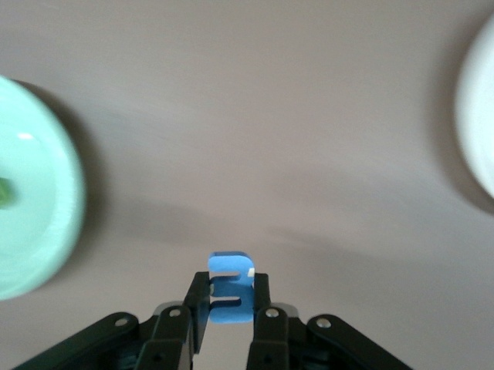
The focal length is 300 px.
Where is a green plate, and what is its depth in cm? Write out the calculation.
Location: (42, 179)
Opposite edges: (42, 103), (42, 284)
Apparent size = 284 - 103 = 181 px
Physical size ≈ 15.6 cm
Depth = focal length × physical size / apparent size = 300 × 15.6 / 181 = 25.9 cm
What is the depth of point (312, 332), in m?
0.107
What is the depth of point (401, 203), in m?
0.264
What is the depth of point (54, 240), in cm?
25.3
